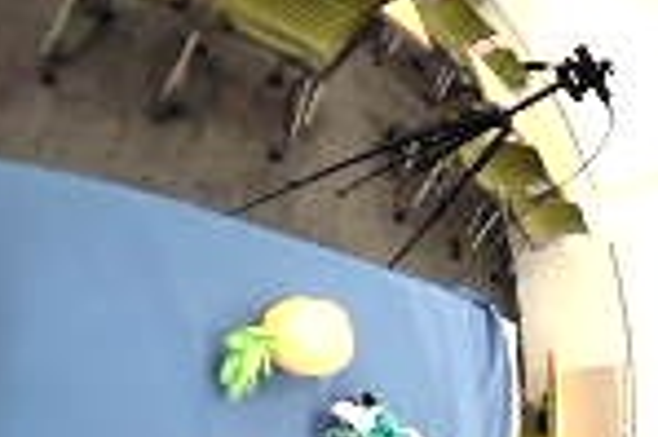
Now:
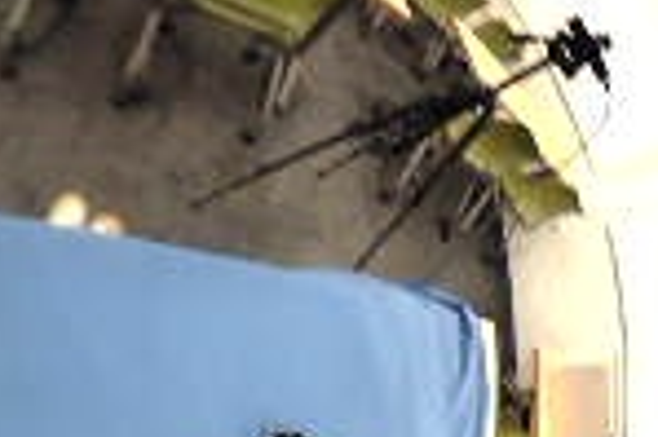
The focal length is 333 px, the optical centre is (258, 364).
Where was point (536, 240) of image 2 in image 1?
[543, 259]
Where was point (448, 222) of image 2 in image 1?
[459, 242]
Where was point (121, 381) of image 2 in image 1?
[215, 337]
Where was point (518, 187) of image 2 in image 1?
[526, 208]
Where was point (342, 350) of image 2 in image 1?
[393, 331]
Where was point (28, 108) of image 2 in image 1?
[66, 114]
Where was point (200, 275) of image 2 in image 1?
[281, 253]
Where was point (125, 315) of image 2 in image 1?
[220, 279]
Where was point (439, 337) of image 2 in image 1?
[471, 330]
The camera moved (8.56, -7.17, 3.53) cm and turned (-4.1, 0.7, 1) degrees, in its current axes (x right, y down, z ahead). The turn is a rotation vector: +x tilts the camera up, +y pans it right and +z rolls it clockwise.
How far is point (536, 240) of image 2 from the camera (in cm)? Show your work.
Match in image 1: (543, 259)
Lens distortion: too large to triangulate
Estimated depth ≈ 201.1 cm
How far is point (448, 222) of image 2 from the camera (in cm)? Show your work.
Match in image 1: (459, 242)
Lens distortion: too large to triangulate
Estimated depth ≈ 176.7 cm
